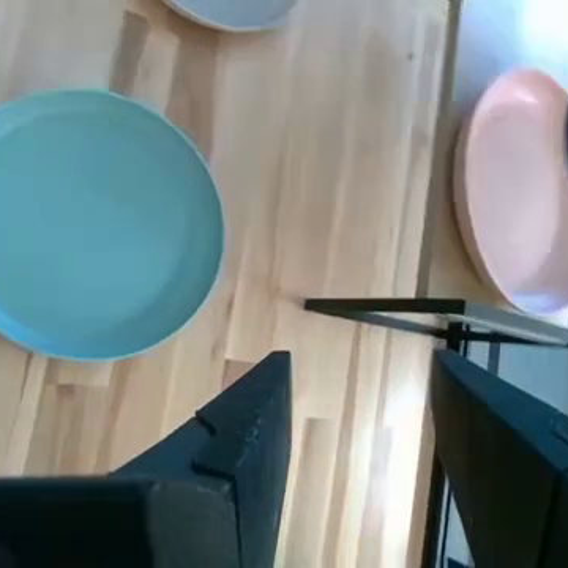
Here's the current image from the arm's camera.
Operator: Which border of the image, right or left, is farther from the pink plate at [529, 229]?
Robot: left
Operator: Poking the pink plate at [529, 229] so it moves toward the image's vertical centre line: right or left side?
Robot: right
